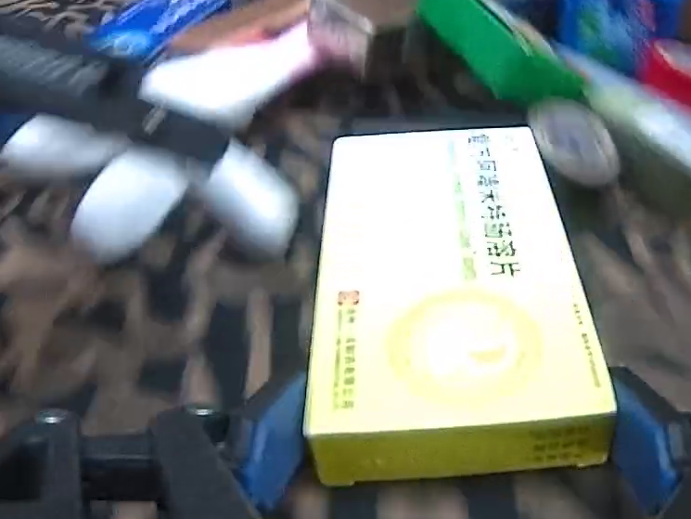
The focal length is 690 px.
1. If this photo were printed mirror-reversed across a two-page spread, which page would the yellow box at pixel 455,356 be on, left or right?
left
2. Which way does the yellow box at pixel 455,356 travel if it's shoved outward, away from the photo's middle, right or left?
right
